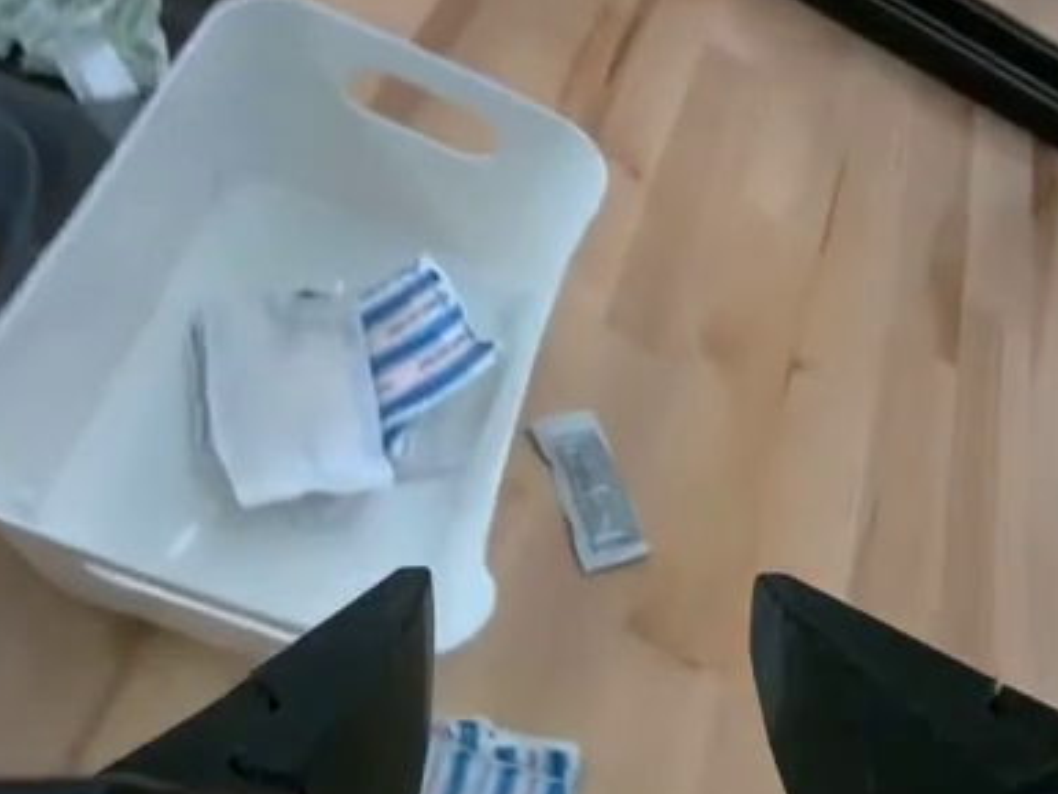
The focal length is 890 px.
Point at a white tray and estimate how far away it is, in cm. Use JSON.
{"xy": [265, 185], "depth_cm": 34.6}
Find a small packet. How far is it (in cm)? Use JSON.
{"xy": [611, 545], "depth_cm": 33.3}
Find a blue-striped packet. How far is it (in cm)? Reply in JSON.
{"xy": [430, 350], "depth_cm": 32.3}
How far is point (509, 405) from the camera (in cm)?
28.6
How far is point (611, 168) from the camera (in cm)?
42.4
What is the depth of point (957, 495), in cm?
40.7
